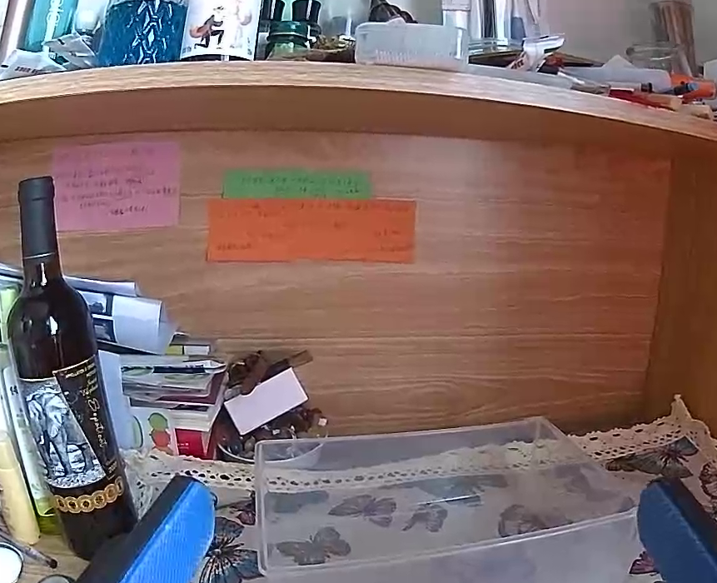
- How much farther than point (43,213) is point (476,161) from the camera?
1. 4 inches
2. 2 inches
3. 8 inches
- 3.
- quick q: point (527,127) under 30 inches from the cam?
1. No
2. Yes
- 2.
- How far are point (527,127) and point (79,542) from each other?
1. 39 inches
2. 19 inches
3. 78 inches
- 2.
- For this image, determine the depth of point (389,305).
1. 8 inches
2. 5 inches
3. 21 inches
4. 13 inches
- 3.
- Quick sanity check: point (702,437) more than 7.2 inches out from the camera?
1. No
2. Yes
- 2.
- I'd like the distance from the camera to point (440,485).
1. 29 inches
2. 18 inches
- 2.
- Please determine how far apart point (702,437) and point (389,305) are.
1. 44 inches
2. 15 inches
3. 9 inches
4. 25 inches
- 2.
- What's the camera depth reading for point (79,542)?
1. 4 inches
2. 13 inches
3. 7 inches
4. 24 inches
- 2.
